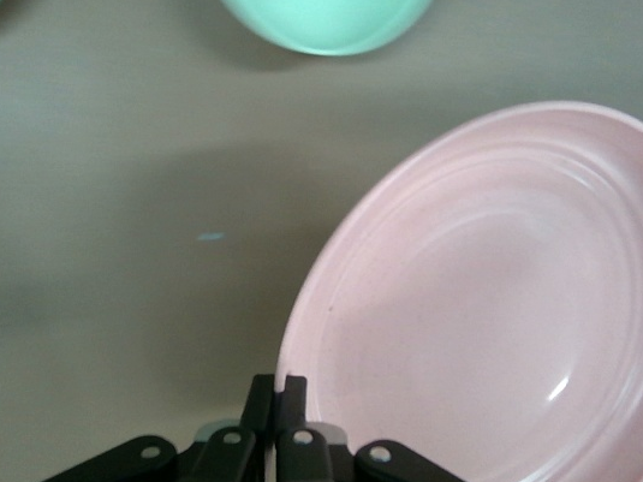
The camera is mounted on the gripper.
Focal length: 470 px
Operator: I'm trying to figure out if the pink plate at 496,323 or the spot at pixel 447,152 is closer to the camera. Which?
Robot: the spot at pixel 447,152
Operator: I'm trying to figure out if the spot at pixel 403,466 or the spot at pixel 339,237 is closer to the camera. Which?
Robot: the spot at pixel 403,466
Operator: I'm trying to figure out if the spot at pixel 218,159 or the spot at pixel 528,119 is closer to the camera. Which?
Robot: the spot at pixel 528,119
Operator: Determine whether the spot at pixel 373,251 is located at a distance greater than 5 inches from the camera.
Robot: Yes
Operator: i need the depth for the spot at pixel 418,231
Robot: The camera is 7.7 inches from the spot at pixel 418,231.
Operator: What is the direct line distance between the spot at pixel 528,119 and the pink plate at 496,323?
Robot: approx 3.7 inches
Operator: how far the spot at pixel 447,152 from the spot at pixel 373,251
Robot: Roughly 1.9 inches in a straight line.
